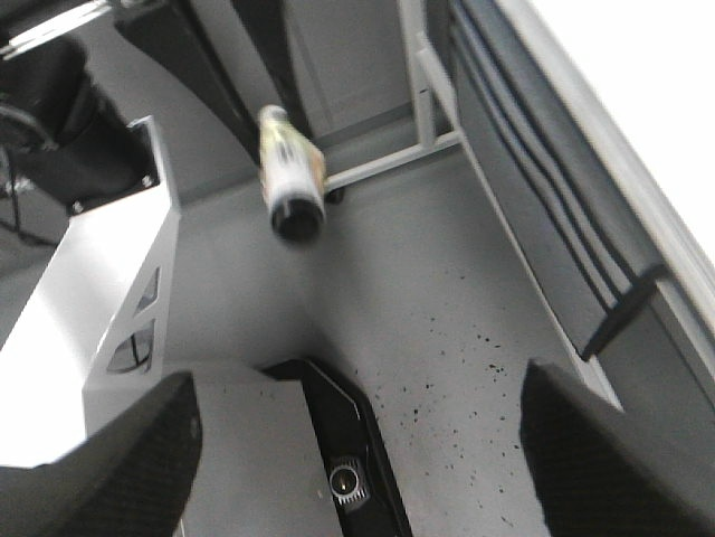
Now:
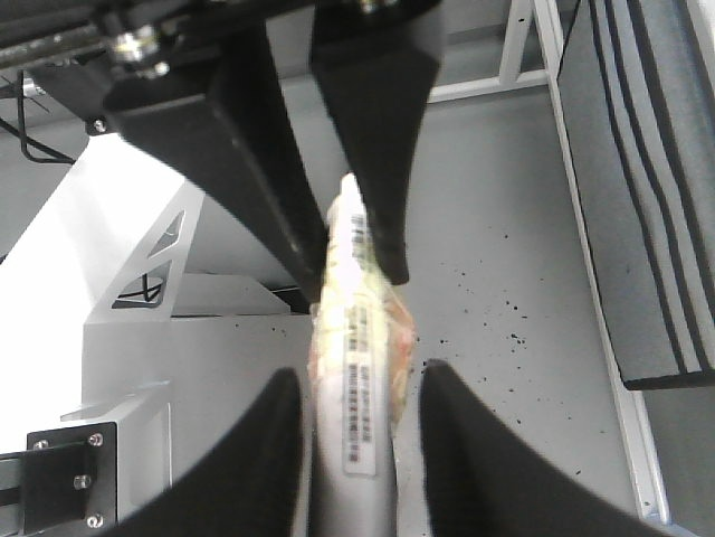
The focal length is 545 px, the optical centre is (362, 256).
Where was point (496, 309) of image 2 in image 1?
[470, 344]
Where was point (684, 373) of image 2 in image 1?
[609, 312]
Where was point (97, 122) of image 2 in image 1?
[76, 204]
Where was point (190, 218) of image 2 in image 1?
[166, 273]
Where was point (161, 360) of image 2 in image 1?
hidden
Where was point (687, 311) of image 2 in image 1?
[592, 256]
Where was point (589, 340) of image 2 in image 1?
[560, 354]
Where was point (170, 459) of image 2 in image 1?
hidden
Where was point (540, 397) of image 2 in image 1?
hidden
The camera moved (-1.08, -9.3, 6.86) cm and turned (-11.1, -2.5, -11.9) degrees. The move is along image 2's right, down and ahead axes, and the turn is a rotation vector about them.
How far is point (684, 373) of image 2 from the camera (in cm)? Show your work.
Same point in image 1: (609, 312)
Lens distortion: small
Without the rotation = (609, 312) rotated by (11.1, 2.5, 11.9) degrees = (629, 260)
Disparity in y = 260 - 373 = -113 px
Pixels from centre = 260 - 256 = 4 px
Depth = (focal length * move down - pixels from centre * move ahead) / disparity = (545 * (-9.3) - 4 * 6.86) / (-113) = (-5068.5 - 27.44) / (-113) = -5095.94 / (-113) = 45.1 cm
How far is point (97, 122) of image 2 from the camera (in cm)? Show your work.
Same point in image 1: (76, 204)
Lens distortion: small
Without the rotation = (76, 204) rotated by (11.1, 2.5, 11.9) degrees = (121, 39)
Disparity in y = 39 - 122 = -83 px
Pixels from centre = 39 - 256 = -217 px
Depth = (focal length * move down - pixels from centre * move ahead) / disparity = (545 * (-9.3) - (-217) * 6.86) / (-83) = (-5068.5 - (-1488.62)) / (-83) = -3579.88 / (-83) = 43.1 cm
